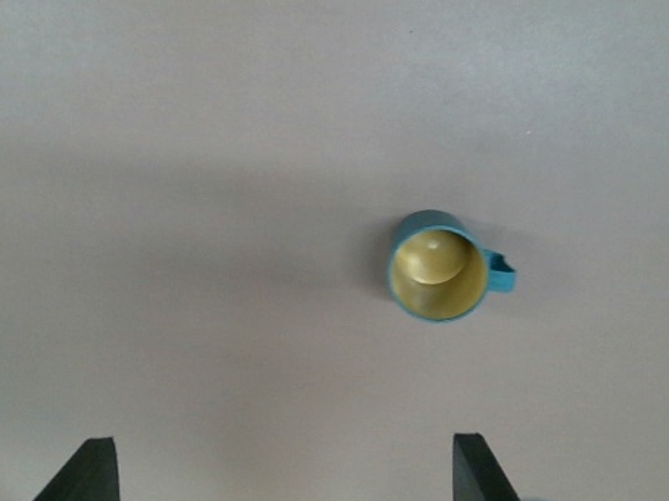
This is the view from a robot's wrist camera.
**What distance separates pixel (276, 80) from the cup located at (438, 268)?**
The straight-line distance between pixel (276, 80) and the cup located at (438, 268) is 23.5 cm.

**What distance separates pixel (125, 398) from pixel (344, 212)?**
The straight-line distance between pixel (125, 398) and pixel (344, 212) is 32.4 cm.

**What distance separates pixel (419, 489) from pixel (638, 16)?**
The straight-line distance between pixel (419, 489) and pixel (638, 16) is 50.2 cm.

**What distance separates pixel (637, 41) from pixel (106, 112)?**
The straight-line distance between pixel (637, 41) and pixel (106, 112) is 49.1 cm.

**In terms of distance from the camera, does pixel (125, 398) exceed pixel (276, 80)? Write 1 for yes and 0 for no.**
1

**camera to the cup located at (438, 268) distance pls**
The depth at the cup located at (438, 268) is 54.7 cm.

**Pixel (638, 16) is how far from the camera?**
In camera coordinates, pixel (638, 16) has a depth of 47.9 cm.

